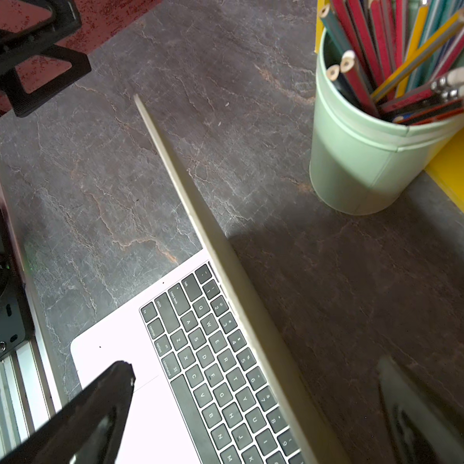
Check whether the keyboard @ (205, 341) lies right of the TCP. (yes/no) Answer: No.
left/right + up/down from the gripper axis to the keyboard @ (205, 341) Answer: 1.9 inches left, then 5.4 inches down.
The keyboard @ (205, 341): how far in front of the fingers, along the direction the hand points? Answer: About 5.3 inches.
